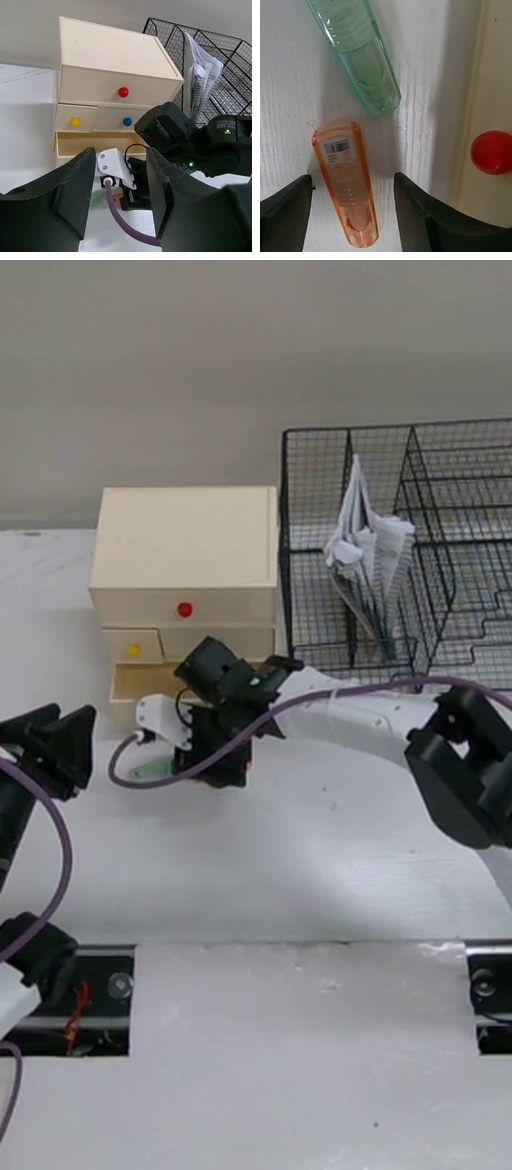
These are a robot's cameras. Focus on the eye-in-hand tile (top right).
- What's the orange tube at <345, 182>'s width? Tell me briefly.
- roughly 2.4 cm
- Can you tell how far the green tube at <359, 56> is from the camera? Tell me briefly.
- It's about 11.8 cm away.
